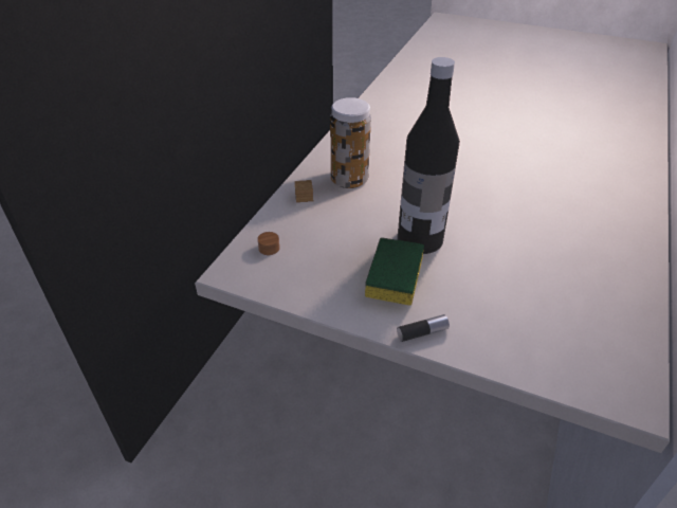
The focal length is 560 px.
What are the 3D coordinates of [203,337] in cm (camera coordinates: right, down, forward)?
(-40.2, 24.7, 167.2)

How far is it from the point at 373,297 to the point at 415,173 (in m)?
0.191

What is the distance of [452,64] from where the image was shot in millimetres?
732

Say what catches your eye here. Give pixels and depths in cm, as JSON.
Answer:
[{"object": "sponge", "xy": [395, 271], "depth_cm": 83.4}, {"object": "jar", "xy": [349, 142], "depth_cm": 97.4}, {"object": "block", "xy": [304, 191], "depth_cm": 99.7}, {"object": "battery", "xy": [422, 327], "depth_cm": 76.7}]

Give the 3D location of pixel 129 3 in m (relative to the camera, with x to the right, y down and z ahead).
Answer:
(-0.393, -0.471, 1.053)

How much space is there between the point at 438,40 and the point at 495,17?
24.9cm

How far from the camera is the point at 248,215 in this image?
1729 millimetres

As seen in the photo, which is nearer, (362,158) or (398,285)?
(398,285)

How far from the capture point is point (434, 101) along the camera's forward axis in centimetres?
76.0

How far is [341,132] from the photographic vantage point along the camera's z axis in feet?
3.171

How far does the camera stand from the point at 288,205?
1.005 m

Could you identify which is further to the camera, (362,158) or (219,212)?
(219,212)

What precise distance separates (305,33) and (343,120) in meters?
0.938

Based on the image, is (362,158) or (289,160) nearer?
(362,158)

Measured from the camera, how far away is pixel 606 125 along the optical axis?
1.223m

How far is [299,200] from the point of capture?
3.312ft

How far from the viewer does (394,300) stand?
32.38 inches

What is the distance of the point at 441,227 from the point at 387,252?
0.316ft
